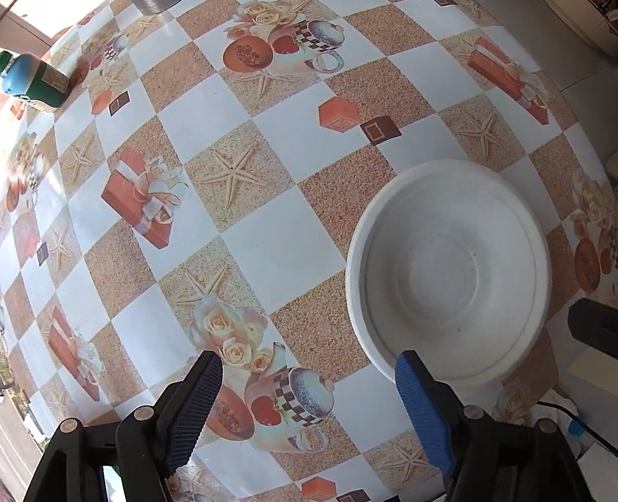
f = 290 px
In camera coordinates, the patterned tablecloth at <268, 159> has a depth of 0.191 meters.
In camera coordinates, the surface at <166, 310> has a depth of 0.189 meters.
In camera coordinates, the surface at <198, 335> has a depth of 0.187 meters.
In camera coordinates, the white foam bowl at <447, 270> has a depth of 0.172 meters.
